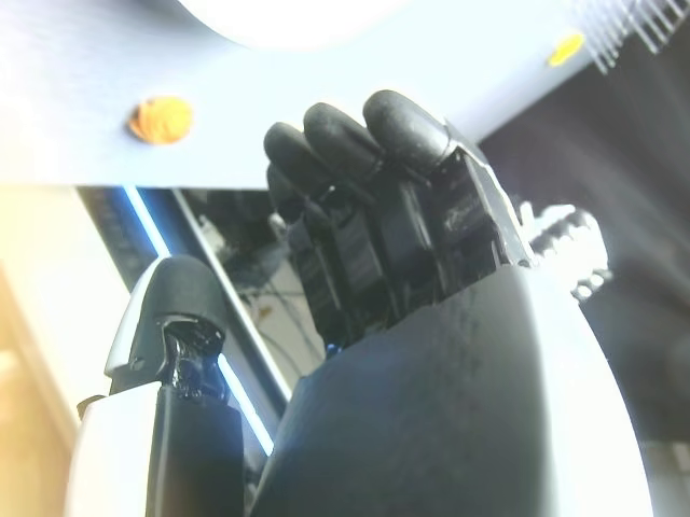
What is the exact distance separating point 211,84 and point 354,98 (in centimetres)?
16.8

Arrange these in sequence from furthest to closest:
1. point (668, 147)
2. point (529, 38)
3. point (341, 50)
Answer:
point (668, 147) > point (529, 38) > point (341, 50)

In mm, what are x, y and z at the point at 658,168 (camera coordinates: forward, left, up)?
(663, -547, 203)

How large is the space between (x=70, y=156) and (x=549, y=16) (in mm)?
555

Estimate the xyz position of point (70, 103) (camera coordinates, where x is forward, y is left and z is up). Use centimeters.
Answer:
(21.4, 18.4, 10.6)

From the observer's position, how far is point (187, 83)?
251 millimetres

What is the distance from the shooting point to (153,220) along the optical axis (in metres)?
0.575

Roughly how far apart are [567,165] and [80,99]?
81.5cm

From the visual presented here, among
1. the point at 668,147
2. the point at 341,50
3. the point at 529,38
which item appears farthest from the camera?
the point at 668,147

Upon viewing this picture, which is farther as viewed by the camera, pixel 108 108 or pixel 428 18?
pixel 428 18

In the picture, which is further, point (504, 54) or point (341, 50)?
point (504, 54)

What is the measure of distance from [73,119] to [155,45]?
0.073 m

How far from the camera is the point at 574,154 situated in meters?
0.743

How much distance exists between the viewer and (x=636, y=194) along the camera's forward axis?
2.262ft

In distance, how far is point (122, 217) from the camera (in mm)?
538

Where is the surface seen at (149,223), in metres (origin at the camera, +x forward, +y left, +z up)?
(0.565, 0.350, 0.083)

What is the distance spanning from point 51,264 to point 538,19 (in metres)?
0.701

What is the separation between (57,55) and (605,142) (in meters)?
0.840

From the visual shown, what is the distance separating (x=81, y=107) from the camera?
8.65 inches

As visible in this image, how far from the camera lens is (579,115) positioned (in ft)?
2.376

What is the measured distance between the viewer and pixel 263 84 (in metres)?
0.295

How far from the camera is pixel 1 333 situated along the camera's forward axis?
1.278 ft

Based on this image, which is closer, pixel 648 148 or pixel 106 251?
pixel 106 251
